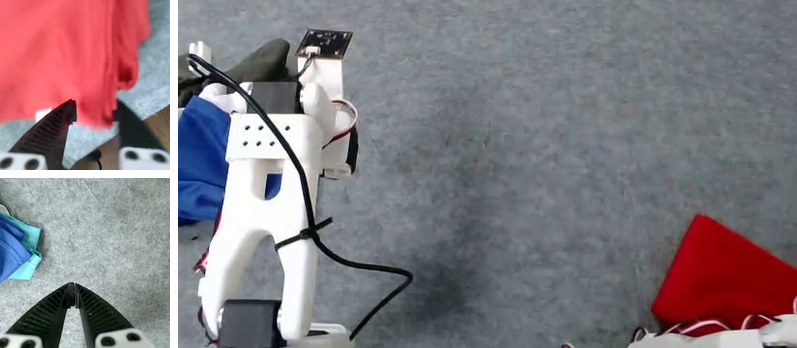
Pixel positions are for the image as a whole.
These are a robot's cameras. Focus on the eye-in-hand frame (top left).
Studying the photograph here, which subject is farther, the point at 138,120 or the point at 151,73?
the point at 151,73

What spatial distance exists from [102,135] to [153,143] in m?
0.090

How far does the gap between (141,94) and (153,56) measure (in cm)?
3.4

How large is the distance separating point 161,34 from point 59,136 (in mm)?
93

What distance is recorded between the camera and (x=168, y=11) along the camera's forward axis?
0.100 meters

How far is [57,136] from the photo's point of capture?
9.3 cm

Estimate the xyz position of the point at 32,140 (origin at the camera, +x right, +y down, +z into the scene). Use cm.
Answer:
(-2.9, 3.0, 8.9)

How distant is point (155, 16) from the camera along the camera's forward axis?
0.337ft

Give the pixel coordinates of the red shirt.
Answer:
(47, 53)

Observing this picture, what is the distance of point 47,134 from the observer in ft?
0.307

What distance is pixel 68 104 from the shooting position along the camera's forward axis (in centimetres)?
12.2

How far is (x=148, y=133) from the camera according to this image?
0.092 m

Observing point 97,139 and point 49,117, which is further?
point 97,139

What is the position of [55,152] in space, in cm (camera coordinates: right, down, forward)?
(-1.6, 3.7, 8.8)

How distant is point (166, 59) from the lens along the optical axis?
11.6 cm

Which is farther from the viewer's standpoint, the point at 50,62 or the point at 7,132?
the point at 7,132

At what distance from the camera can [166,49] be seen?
11.2 centimetres

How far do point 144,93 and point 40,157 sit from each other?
9.5 centimetres
